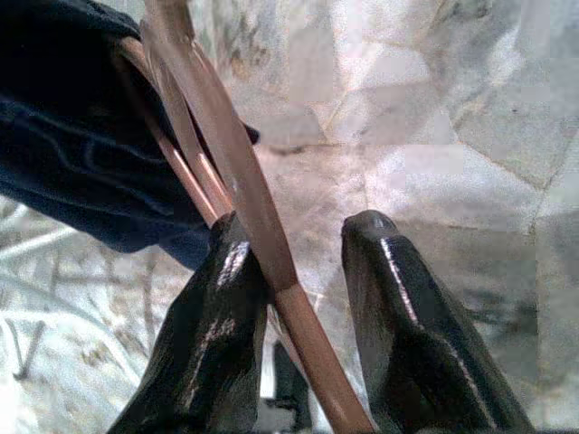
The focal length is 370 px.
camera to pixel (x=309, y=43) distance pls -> It's 34 inches away.
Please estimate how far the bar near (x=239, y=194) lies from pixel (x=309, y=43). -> Roughly 35 inches.
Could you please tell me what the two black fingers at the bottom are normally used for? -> Gripping and holding objects
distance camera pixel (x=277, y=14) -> Depth: 36 inches.
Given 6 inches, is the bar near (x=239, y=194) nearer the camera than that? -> yes
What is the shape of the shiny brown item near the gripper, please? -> Long and narrow, like a strip
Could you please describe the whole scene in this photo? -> Two black gripper fingers reach in from the bottom, beside some long, shiny brown strips that run toward the top. Dark blue fabric lies at the upper left, and the pale surface behind has a stone-like pattern with irregular lines. Some thin white, wire-like lines are visible at the lower left.
